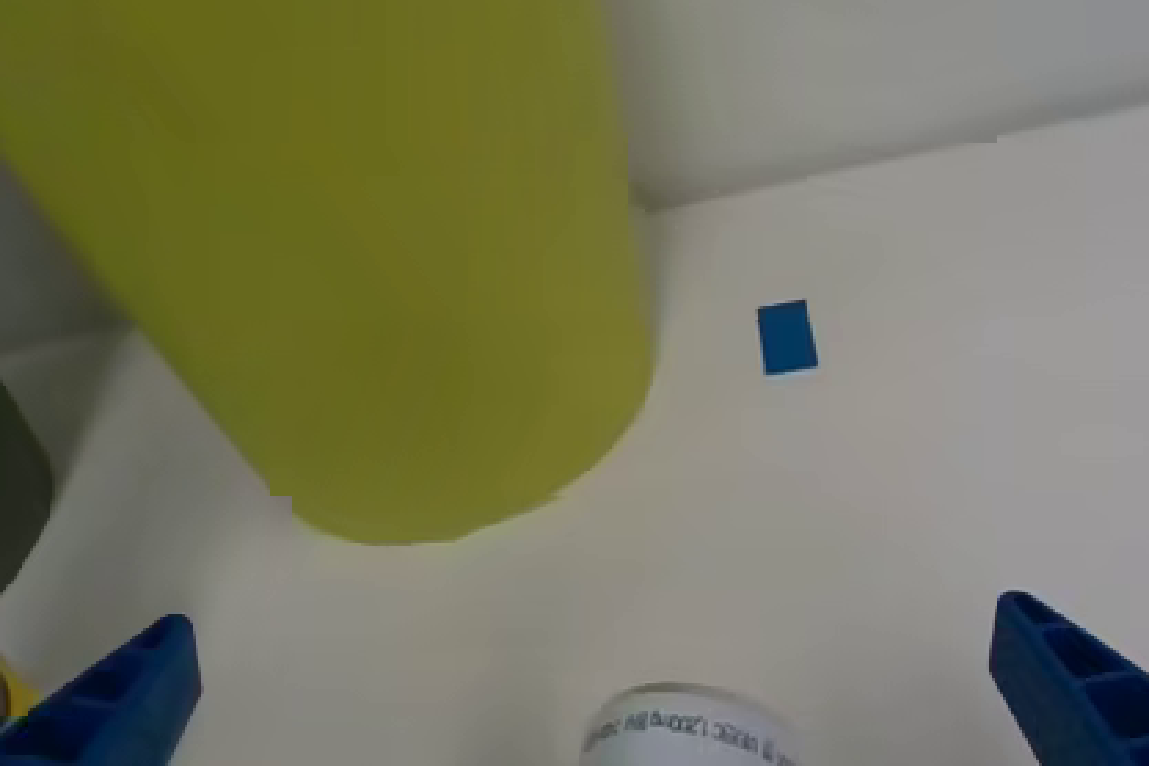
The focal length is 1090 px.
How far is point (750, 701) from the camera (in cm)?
28.9
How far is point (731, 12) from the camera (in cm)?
43.5
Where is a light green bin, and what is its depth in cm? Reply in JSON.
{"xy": [354, 158], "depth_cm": 26.4}
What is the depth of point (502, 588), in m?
0.34
